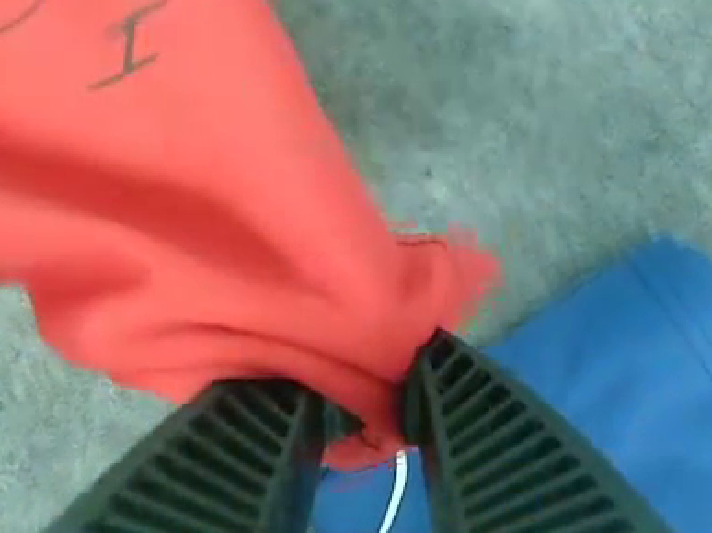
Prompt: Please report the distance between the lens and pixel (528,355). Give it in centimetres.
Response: 27.8

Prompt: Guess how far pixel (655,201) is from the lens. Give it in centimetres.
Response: 30.6

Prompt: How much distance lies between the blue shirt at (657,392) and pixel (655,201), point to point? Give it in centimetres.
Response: 7.2

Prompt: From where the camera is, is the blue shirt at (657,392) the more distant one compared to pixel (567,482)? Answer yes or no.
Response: Yes.

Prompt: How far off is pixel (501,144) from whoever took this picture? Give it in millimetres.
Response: 292

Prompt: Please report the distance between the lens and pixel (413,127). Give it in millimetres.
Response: 286

